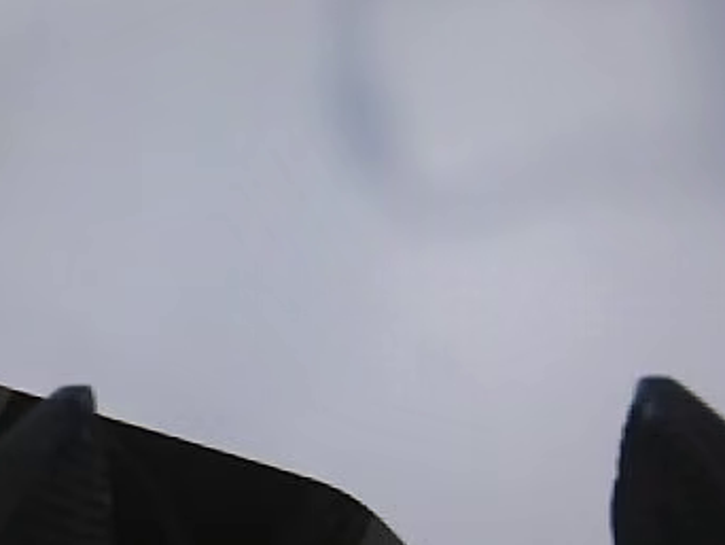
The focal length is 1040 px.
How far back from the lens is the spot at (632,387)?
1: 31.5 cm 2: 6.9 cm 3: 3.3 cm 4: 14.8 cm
1
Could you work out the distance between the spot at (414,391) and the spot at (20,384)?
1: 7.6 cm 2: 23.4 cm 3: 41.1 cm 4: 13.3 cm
4
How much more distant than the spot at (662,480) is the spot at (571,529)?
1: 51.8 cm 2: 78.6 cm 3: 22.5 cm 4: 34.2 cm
3
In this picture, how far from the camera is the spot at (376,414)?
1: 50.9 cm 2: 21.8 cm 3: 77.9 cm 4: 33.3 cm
4
